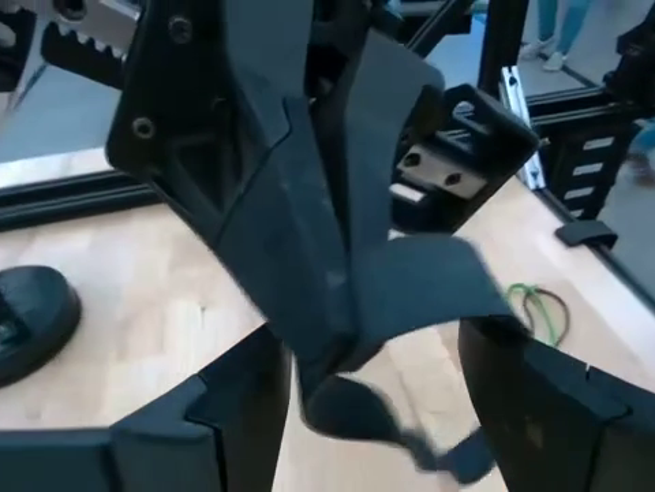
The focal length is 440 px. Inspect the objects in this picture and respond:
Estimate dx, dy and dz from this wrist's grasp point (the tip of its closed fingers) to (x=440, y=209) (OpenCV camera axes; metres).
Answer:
(0.035, -0.035, 0.071)

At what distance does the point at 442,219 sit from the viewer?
7.10 inches

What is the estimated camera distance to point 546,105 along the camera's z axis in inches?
25.02

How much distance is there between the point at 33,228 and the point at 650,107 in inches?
32.82

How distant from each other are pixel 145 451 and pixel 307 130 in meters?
0.07

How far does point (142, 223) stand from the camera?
52.5cm

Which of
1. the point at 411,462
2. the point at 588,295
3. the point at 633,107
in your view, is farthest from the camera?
the point at 633,107

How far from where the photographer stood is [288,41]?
3.86 inches

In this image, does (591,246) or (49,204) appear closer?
(591,246)

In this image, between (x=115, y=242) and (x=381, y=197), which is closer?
(x=381, y=197)

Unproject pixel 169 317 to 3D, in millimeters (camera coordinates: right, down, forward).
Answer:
(-147, 67, 412)

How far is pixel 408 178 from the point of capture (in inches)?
6.37

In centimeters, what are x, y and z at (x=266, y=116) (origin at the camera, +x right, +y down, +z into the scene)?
(-1.2, -2.6, 9.0)

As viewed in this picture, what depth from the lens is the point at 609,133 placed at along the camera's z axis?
2.040ft

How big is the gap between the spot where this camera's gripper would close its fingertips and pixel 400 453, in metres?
0.23

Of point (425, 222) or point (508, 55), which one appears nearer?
point (425, 222)

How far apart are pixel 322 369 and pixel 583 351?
35.2 cm

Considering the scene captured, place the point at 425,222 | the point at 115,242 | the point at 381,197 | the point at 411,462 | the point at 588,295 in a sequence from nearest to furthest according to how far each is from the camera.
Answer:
the point at 381,197
the point at 425,222
the point at 411,462
the point at 588,295
the point at 115,242

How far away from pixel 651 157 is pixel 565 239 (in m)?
2.10

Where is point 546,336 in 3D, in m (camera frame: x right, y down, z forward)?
(0.184, 0.076, 0.367)

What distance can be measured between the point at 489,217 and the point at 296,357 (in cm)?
45.2

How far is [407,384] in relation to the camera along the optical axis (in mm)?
344

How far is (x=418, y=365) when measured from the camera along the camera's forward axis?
35.6cm

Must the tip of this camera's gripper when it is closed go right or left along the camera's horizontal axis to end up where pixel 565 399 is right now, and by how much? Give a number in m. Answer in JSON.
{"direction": "right", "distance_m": 0.024}

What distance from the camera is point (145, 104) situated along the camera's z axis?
4.13 inches

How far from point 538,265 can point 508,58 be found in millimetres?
266

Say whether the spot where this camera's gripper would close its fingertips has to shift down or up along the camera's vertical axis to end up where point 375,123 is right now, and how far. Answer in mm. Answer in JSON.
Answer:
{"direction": "up", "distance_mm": 51}
